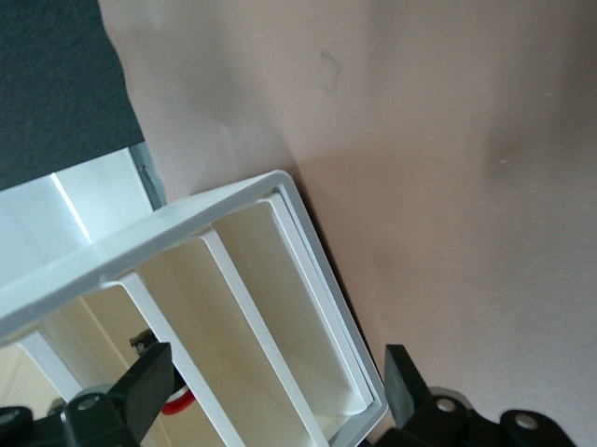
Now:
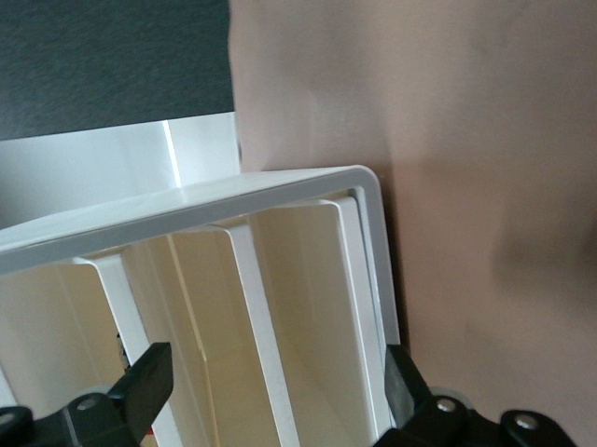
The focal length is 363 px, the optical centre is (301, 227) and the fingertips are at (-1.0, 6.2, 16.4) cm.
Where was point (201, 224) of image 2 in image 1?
[179, 239]
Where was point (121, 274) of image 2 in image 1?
[142, 286]
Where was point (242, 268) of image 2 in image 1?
[221, 265]
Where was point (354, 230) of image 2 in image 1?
[286, 217]
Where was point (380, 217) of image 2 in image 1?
[300, 204]
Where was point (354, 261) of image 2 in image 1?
[293, 240]
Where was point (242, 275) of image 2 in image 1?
[223, 270]
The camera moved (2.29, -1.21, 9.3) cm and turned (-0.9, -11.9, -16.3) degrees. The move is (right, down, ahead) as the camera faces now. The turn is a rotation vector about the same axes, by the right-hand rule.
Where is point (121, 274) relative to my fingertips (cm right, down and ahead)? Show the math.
Same point in image 1: (142, 286)
Lens distortion: small
With the camera's turn undone = (142, 286) rotated by (0.9, 11.9, 16.3) degrees = (216, 243)
Disparity in x = 216 − 121 = 95 px
Pixels from centre = 216 − 301 = -85 px
Depth = (focal length × move right − pixels from centre × move ahead) ÷ disparity = (363 × 2.29 − (-85) × 9.3) ÷ 95 = (831.27 − (-790.5)) ÷ 95 = 1621.77 ÷ 95 = 17.1 cm
Right of the camera = (x − centre x) × depth ÷ focal length = (121 − 301) × 17.1 ÷ 363 = -8.5 cm
Down from the camera = (y − centre y) × depth ÷ focal length = (274 − 227) × 17.1 ÷ 363 = 2.2 cm
Offset = (right, down, depth) − fingertips = (-8.5, 2.2, 17.1) − (-1.0, 6.2, 16.4) = (-7.5, -4.0, 0.7) cm
Between the fingers? no
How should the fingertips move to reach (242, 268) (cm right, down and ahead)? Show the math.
Same point in image 1: (221, 265)
Lens distortion: small
With the camera's turn undone = (221, 265) rotated by (0.9, 11.9, 16.3) degrees = (290, 246)
Disparity in x = 290 − 242 = 48 px
Pixels from centre = 290 − 301 = -11 px
Depth = (focal length × move right − pixels from centre × move ahead) ÷ disparity = (363 × 2.29 − (-11) × 9.3) ÷ 48 = (831.27 − (-102.3)) ÷ 48 = 933.57 ÷ 48 = 19.4 cm
Right of the camera = (x − centre x) × depth ÷ focal length = (242 − 301) × 19.4 ÷ 363 = -3.2 cm
Down from the camera = (y − centre y) × depth ÷ focal length = (268 − 227) × 19.4 ÷ 363 = 2.2 cm
Offset = (right, down, depth) − fingertips = (-3.2, 2.2, 19.4) − (-1.0, 6.2, 16.4) = (-2.2, -4.0, 3.0) cm
Between the fingers? no
